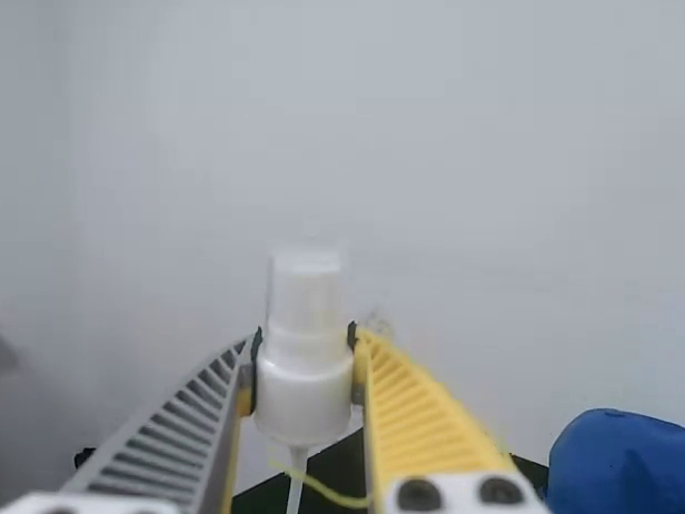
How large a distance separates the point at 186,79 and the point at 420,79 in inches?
20.48

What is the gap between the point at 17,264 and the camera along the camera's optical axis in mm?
1489

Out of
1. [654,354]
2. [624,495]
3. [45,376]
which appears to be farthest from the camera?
[45,376]

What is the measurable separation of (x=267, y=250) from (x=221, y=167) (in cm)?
19.6

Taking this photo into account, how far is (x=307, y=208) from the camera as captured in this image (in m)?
0.901

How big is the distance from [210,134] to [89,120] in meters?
0.426

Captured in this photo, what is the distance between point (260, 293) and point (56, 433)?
1.146 metres

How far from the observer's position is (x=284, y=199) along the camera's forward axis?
93.2cm

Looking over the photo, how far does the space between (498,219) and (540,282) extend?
10.2 centimetres

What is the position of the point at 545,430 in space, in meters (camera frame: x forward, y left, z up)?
(0.714, -0.280, -0.239)

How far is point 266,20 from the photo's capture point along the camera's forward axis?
2.914ft

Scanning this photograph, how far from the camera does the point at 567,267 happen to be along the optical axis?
0.681 m

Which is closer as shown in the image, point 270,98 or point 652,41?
point 652,41

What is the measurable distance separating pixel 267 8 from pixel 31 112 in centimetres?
84.3

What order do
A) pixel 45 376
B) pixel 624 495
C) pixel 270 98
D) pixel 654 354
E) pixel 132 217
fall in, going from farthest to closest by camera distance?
pixel 45 376
pixel 132 217
pixel 270 98
pixel 654 354
pixel 624 495

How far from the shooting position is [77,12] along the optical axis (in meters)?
1.173

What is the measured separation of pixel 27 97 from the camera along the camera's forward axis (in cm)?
133.5

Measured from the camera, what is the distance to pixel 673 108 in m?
0.607

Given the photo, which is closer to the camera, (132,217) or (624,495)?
(624,495)

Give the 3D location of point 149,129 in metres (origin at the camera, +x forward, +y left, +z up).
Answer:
(1.114, 0.430, 0.284)

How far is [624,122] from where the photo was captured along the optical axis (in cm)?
63.2

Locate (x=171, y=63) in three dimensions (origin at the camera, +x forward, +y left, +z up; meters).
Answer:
(1.038, 0.354, 0.400)

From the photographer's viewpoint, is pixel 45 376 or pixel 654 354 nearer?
pixel 654 354
